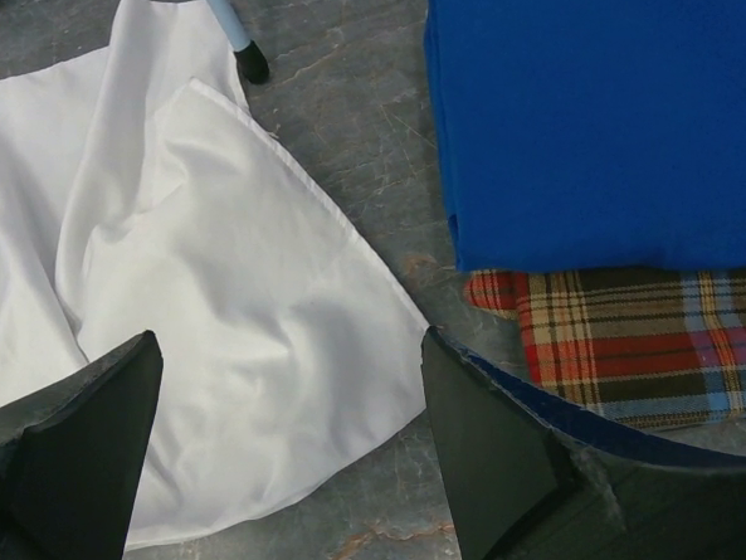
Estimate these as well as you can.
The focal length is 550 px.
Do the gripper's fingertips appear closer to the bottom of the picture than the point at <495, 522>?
no
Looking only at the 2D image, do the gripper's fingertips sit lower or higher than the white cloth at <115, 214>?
lower
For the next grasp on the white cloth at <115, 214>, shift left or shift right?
left
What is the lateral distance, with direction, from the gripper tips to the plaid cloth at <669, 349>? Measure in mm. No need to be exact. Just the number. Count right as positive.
+170
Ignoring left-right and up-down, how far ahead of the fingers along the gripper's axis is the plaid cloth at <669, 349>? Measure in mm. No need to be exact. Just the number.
49
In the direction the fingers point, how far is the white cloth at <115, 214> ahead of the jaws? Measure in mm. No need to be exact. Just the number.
201
